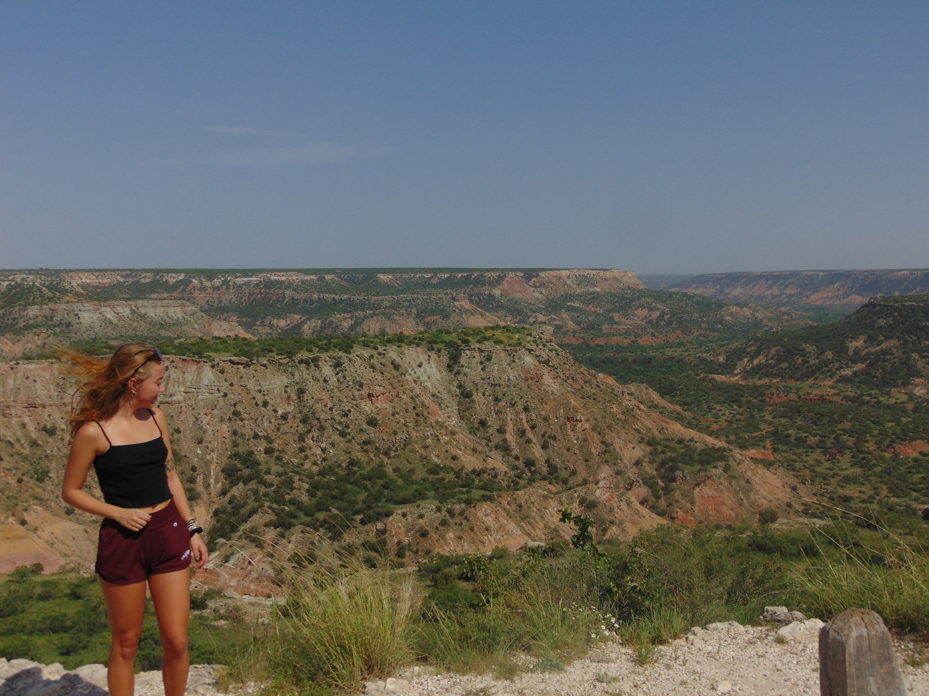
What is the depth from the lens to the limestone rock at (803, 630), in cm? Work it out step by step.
Opposite edges: (776, 633), (824, 625)
Physical size parallel to the image plane ≈ 24.7 cm
Apparent size = √((824 - 776)² + (633 - 625)²) = 49 px
Focal length ≈ 1130 px
Distance from the camera = focal length × physical size / apparent size = 1130 × 24.7 / 49 = 569.6 cm
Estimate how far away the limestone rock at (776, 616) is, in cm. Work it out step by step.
Opposite edges: (761, 615), (792, 618)
Physical size parallel to the image plane ≈ 16.8 cm
Apparent size = √((792 - 761)² + (618 - 615)²) = 31 px
Distance from the camera = focal length × physical size / apparent size = 1130 × 16.8 / 31 = 612.4 cm
